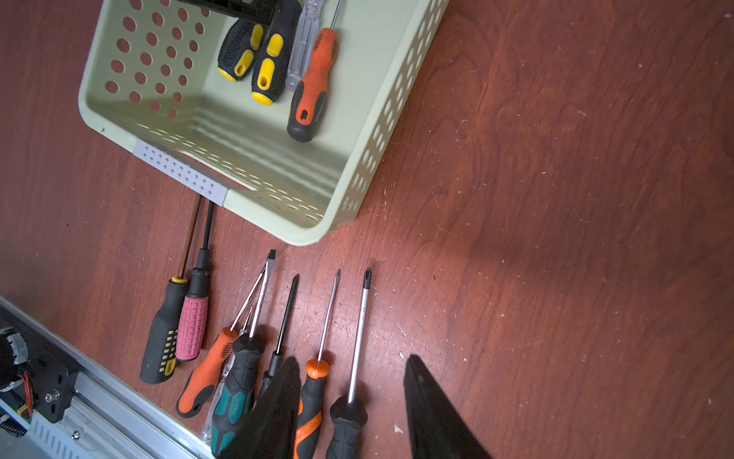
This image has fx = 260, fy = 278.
If you crop this photo from the bottom edge upward, is the orange screwdriver at (312, 90) the last of the two to be cut away, compared with the teal-handled screwdriver at (248, 348)? Answer: yes
If someone looks at this photo as it is, which side, right or left, should they search for the pale green bin at (238, 128)? Answer: left
If I slice the image with a vertical cut through the gripper, which piece, left or right, would not contain the teal-handled screwdriver at (248, 348)? Answer: right
To tow the teal-handled screwdriver at (248, 348) closer to the centre of the photo, which side of it should the rope be tied to, right or left? Answer: right
